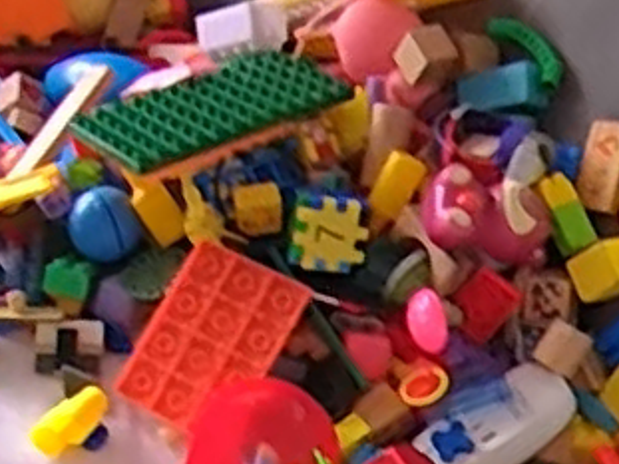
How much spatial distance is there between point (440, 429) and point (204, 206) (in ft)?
0.76

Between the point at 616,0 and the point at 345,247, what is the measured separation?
0.26m

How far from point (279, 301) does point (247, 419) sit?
93mm

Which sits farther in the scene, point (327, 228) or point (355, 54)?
point (355, 54)

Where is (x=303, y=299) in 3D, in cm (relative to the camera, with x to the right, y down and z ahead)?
(-0.4, 4.6, 79.2)

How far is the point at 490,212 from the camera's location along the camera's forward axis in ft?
2.53

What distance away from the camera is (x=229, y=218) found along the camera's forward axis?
834mm

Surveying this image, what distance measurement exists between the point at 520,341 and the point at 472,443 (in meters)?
0.09

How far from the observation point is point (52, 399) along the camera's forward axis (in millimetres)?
806

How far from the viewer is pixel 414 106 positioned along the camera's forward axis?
2.840ft

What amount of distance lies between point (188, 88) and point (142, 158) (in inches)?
3.54

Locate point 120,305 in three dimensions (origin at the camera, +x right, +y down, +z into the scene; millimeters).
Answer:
(-137, 53, 841)

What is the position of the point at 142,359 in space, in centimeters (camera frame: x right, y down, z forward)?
(-11.5, 8.7, 79.7)

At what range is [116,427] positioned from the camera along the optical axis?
2.579 feet

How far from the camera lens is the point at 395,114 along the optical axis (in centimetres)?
86.5

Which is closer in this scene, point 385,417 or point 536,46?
point 385,417

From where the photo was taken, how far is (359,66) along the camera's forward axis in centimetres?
94.2

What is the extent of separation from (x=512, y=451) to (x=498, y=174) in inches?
7.20

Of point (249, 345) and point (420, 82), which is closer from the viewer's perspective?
point (249, 345)

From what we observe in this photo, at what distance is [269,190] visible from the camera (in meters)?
0.83

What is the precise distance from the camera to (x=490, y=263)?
782 millimetres
